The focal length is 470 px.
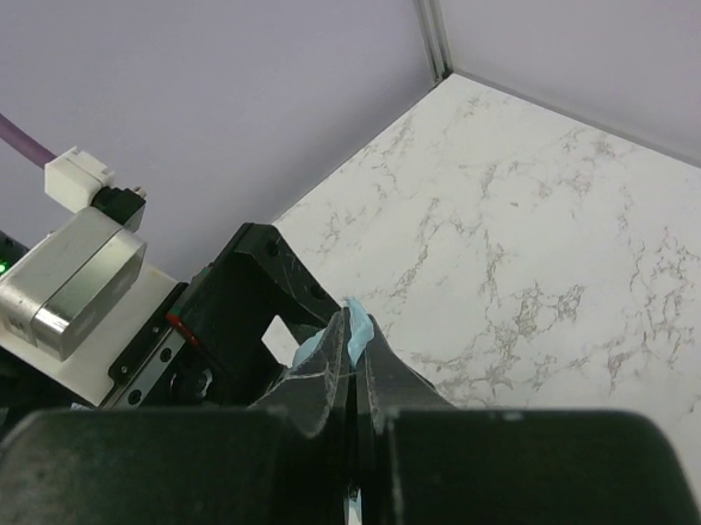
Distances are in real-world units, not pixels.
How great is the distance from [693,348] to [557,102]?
16.15 inches

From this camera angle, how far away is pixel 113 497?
0.031 m

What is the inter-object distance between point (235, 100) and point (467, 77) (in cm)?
40.5

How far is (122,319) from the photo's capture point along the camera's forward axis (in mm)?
189

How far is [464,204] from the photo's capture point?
660 millimetres

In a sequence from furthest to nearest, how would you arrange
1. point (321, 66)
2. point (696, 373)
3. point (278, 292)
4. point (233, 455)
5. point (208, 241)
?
point (208, 241)
point (321, 66)
point (696, 373)
point (278, 292)
point (233, 455)

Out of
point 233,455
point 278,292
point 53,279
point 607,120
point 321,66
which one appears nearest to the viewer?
point 233,455

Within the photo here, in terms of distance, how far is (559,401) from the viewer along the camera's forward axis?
0.473 metres

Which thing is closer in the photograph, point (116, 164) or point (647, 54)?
point (647, 54)

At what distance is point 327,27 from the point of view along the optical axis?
0.714 metres

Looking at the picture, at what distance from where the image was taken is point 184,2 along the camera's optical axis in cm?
58.7

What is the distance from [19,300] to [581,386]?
0.488 m

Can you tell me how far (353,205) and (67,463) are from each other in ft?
2.337

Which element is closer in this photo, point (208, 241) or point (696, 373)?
point (696, 373)

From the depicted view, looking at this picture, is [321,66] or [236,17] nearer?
[236,17]

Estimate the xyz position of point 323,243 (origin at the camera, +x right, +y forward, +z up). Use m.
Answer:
(-0.040, 0.713, 0.029)

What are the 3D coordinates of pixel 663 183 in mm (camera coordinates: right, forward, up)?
(390, 566, 98)

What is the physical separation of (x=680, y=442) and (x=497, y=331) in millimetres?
197

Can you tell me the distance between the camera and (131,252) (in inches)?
6.28

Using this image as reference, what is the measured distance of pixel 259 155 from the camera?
2.522 feet

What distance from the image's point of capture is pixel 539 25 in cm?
63.3

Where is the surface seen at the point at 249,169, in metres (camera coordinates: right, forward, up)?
(-0.166, 0.774, 0.154)

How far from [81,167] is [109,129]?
0.530 metres
